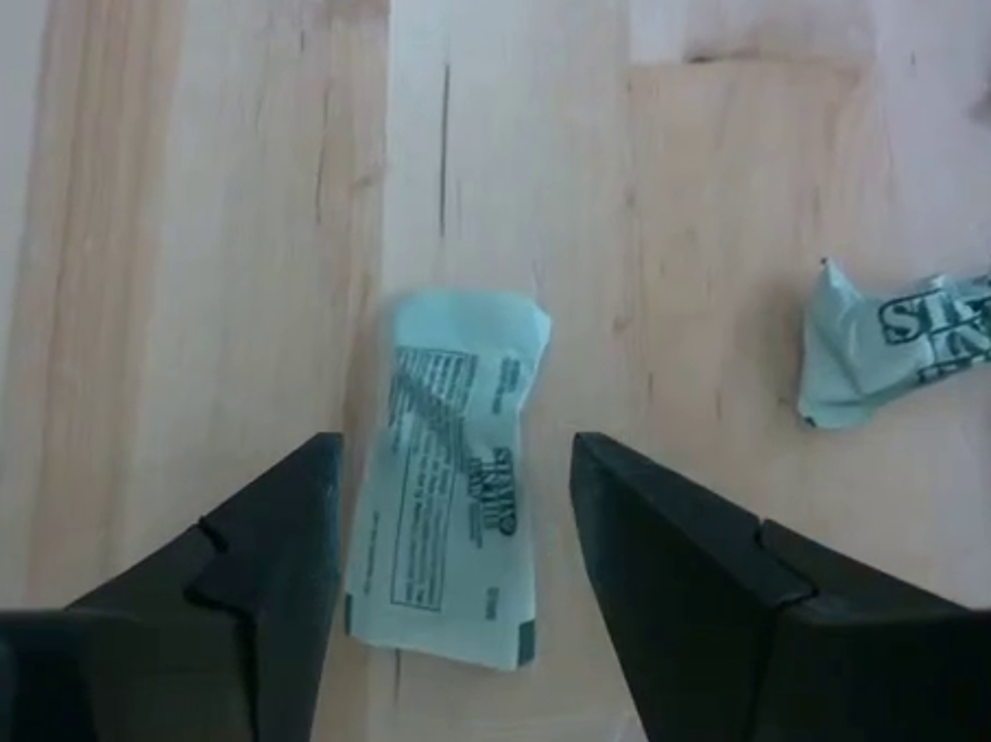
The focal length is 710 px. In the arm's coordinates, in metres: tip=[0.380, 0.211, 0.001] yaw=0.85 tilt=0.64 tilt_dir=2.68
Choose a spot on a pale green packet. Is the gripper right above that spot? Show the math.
Pale green packet: at (887, 343)
Going straight down, the gripper lands at: (474, 470)
Error right in the picture ≈ 0.064 m
Error up in the picture ≈ 0.019 m
Picture right, in the arm's axes = (cos(yaw), sin(yaw)) = (cos(0.85), sin(0.85)) = (0.660, 0.751)
Picture up, in the arm's axes = (-sin(yaw), cos(yaw)) = (-0.751, 0.660)
Move = error right · picture right + error up · picture up = 0.064 · (0.660, 0.751) + 0.019 · (-0.751, 0.660) = (0.028, 0.061) m
New position = tip + move = (0.380, 0.211) + (0.028, 0.061) = (0.408, 0.272) m
Distance to move = √(0.028² + 0.061²) = 0.067 m
Lined up (within 0.02 m)? 0.067 ≥ 0.02, so no
